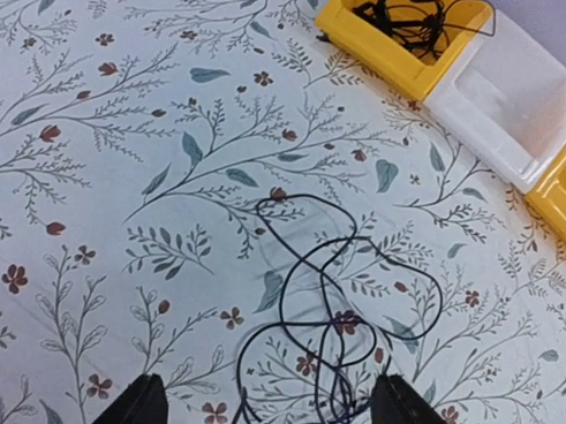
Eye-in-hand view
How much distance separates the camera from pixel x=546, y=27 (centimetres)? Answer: ~51.4 cm.
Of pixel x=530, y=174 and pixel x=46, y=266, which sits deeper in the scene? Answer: Pixel x=530, y=174.
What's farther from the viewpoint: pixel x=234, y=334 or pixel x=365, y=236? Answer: Pixel x=365, y=236.
